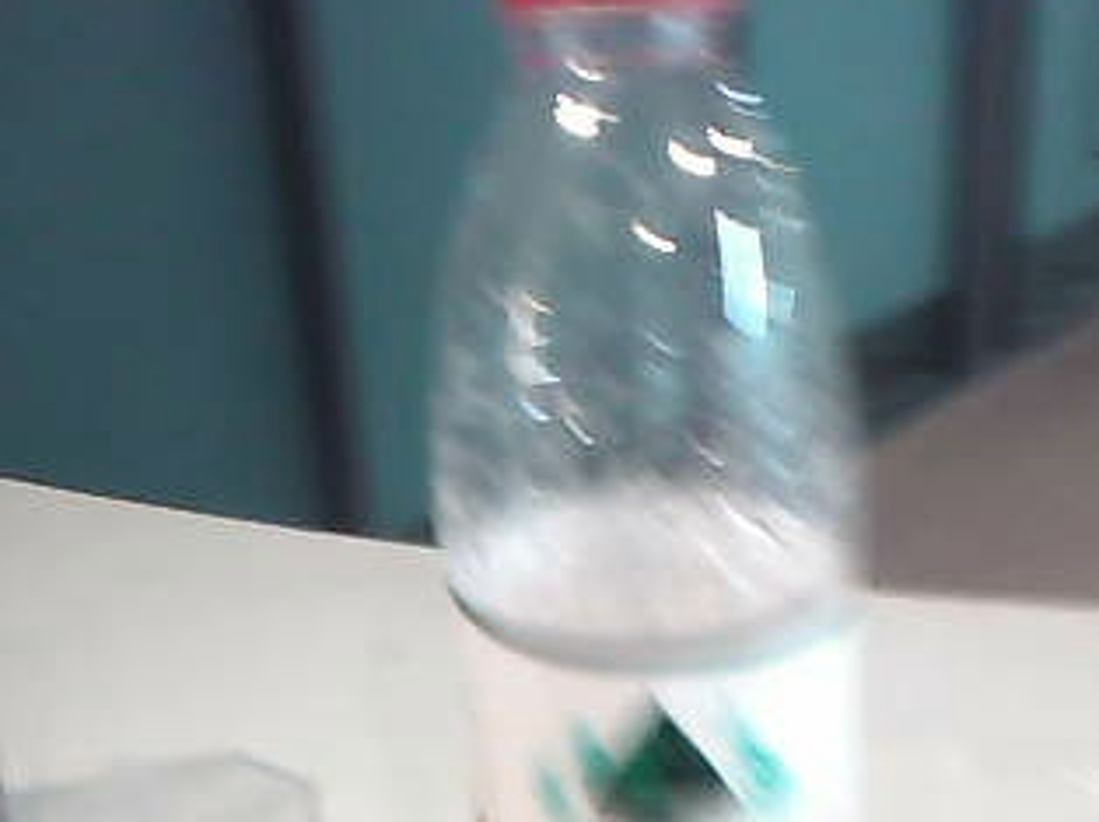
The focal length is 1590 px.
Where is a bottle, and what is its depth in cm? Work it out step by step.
Position in the image: (649, 449)
Edges: (435, 515), (855, 515)
Size in pixels = 855 − 435 = 420 px
Actual size ≈ 6.2 cm
Distance from the camera = focal length × actual size ÷ size in pixels = 1590 × 6.2 ÷ 420 = 23.5 cm
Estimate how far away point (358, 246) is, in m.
2.247
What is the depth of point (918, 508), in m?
2.720
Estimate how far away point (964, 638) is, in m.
0.530
